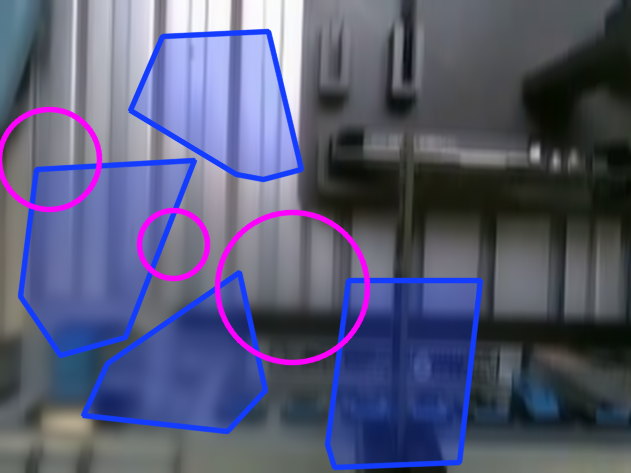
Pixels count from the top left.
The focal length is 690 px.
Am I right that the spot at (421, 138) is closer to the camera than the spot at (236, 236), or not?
Yes
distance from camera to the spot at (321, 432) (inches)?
8.4
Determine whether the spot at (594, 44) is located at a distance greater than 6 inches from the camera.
Yes
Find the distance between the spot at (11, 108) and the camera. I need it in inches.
14.0
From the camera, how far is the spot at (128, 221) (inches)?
14.3
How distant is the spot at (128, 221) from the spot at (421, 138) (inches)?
6.4
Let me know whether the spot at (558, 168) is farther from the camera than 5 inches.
Yes
